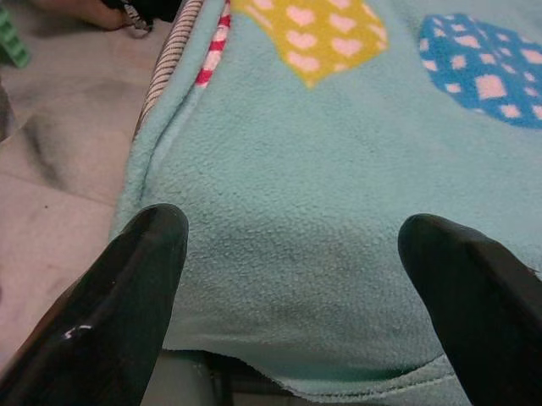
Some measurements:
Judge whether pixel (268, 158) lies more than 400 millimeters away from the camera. No
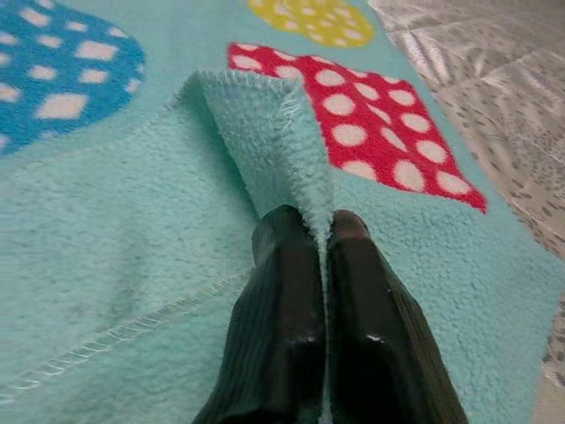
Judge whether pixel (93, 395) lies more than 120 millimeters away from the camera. No
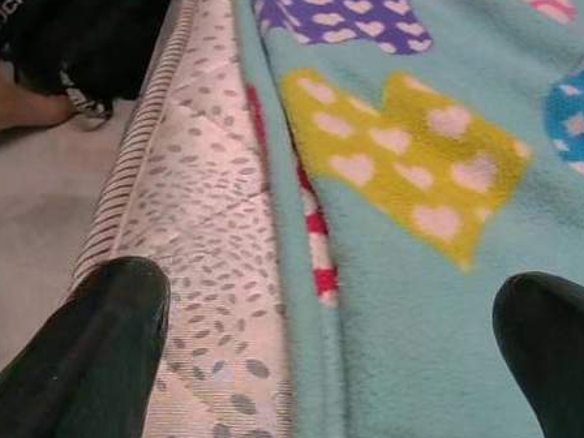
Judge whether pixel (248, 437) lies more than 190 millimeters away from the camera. No
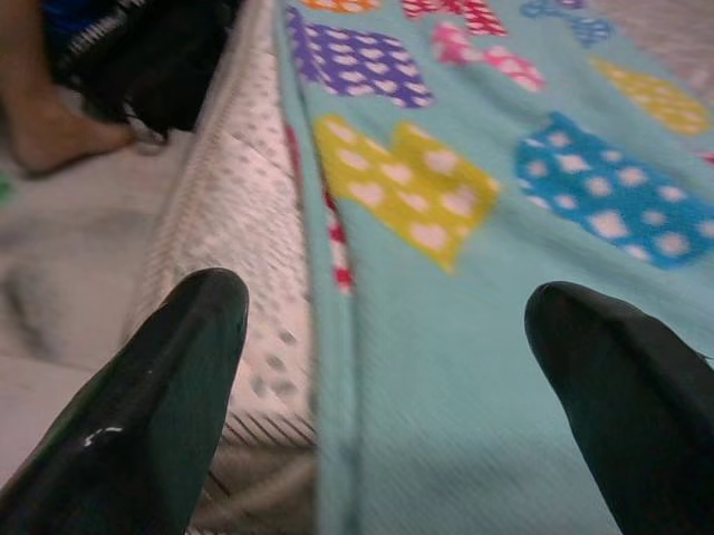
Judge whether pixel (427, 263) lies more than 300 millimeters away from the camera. No
